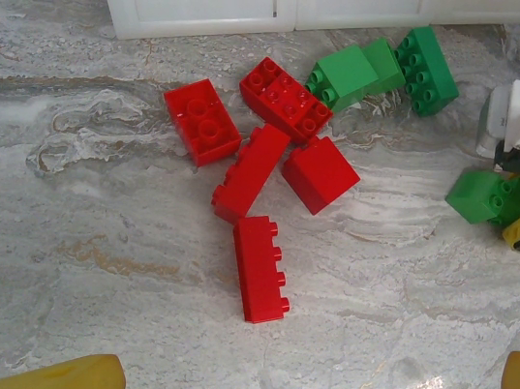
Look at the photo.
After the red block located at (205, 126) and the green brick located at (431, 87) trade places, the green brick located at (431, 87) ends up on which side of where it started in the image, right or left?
left
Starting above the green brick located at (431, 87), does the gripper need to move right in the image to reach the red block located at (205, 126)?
no
